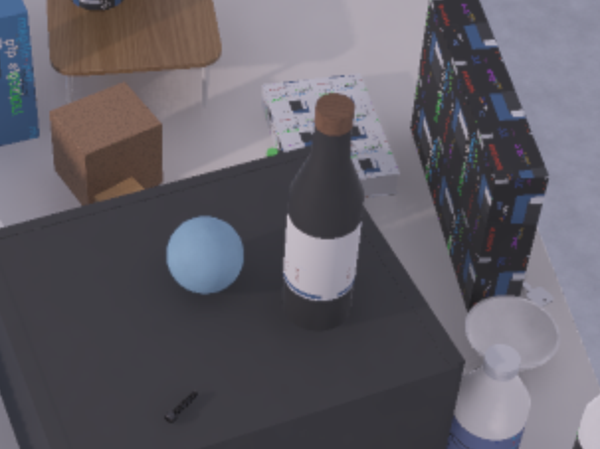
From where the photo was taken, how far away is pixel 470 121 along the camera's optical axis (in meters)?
1.459

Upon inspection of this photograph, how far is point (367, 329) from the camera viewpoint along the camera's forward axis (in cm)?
125.4

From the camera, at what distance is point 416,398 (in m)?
1.240

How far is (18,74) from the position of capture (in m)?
1.597

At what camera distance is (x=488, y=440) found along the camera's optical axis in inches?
50.78

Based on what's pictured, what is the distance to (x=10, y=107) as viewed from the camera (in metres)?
1.627

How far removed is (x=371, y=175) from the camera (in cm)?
161.8

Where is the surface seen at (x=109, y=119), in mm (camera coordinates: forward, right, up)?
(1569, -207, 114)

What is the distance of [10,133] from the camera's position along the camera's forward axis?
1654mm

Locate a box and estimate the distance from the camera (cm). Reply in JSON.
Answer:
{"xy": [476, 151], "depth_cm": 144.6}

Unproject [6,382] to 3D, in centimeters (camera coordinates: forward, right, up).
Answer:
(133.2, -27.1, -14.7)
